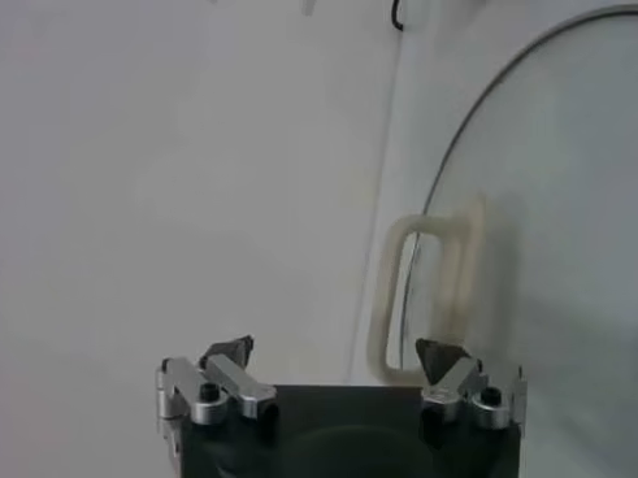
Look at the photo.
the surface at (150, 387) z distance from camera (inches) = 20.4
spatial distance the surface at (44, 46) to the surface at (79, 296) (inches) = 11.7
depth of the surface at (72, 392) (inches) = 20.1
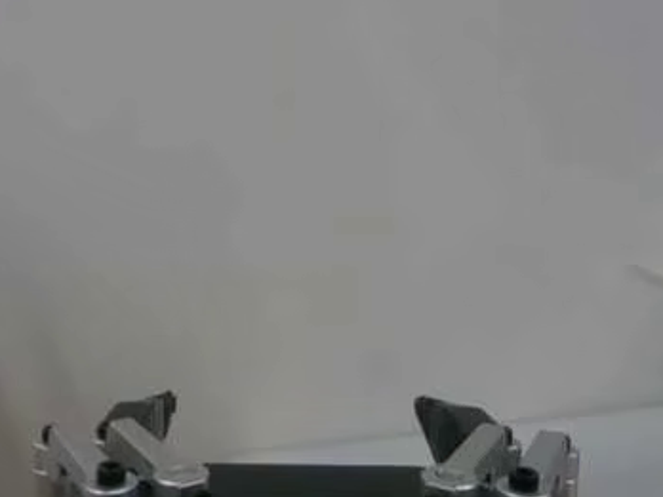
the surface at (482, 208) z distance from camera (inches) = 24.5
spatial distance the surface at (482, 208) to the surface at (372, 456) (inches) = 10.4
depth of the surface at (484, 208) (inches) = 24.5
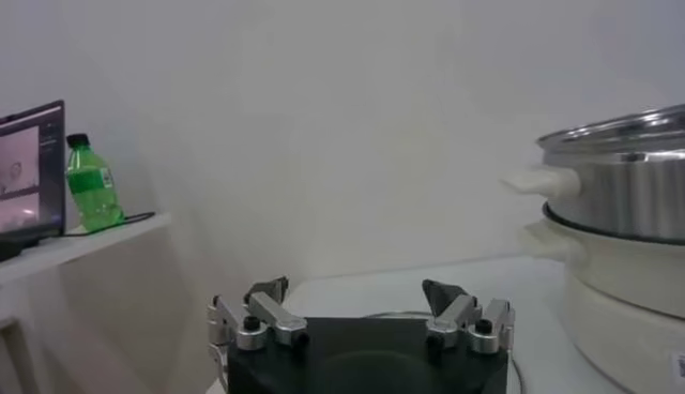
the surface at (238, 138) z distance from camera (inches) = 28.9
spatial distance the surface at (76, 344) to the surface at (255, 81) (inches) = 37.1
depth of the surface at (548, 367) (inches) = 13.8
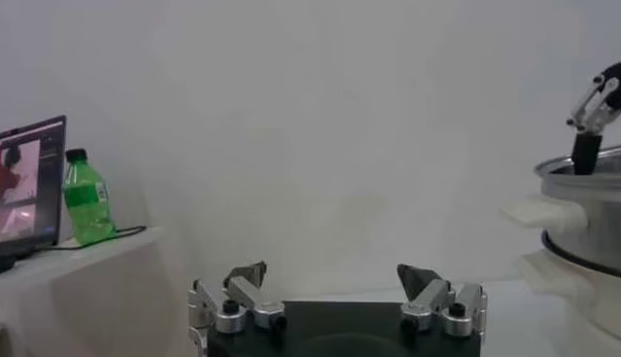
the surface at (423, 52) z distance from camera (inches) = 23.4
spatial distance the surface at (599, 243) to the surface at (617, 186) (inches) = 1.9
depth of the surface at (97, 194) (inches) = 23.9
